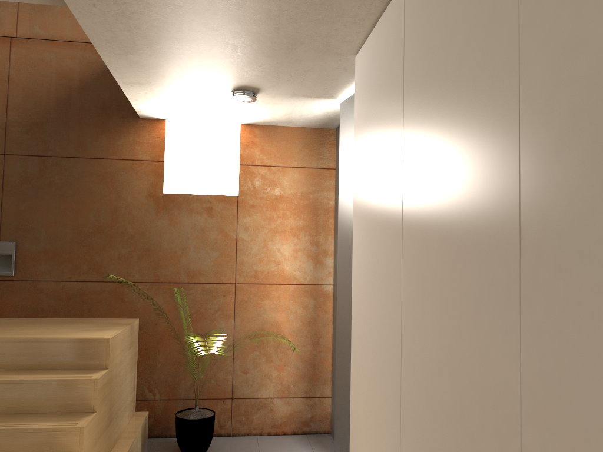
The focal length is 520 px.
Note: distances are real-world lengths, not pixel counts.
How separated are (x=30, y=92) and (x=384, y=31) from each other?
3.09m

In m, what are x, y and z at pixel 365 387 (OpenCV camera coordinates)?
(0.30, 0.74, 2.40)

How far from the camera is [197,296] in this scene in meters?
4.18

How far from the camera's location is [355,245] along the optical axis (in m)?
2.68

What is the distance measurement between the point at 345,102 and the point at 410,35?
5.18ft

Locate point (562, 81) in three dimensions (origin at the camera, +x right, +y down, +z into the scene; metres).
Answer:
(0.51, -0.28, 1.02)

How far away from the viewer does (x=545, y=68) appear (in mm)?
1080

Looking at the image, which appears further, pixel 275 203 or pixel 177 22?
pixel 275 203

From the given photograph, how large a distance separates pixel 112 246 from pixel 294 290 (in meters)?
1.49

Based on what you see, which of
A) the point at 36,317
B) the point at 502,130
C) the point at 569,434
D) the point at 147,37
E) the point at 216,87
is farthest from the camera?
the point at 36,317

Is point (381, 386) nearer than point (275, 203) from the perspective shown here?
Yes

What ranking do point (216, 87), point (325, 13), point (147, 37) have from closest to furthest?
point (325, 13) → point (147, 37) → point (216, 87)

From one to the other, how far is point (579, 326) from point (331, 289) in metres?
3.41

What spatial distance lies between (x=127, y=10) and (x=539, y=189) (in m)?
2.00

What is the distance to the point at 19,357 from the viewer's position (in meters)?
3.05

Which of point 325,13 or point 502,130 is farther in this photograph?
point 325,13

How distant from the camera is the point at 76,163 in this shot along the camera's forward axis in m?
4.12

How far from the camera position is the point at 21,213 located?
4.04 m

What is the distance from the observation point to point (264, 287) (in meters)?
4.26

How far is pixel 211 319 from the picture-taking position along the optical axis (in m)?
4.18

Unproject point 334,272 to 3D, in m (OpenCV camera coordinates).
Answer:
(0.27, 0.38, 4.28)

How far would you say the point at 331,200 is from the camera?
4.37 m

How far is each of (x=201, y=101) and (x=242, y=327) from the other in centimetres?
179
